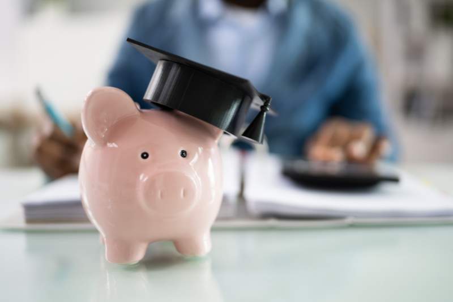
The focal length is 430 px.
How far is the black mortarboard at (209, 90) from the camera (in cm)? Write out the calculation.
Endpoints: (135, 48), (269, 97)
Physical size ≈ 10.7 cm
Size in the image = √((269 - 135)² + (97 - 48)²) = 143 px
Depth = focal length · physical size / size in the image = 430 · 10.7 / 143 = 32.2 cm
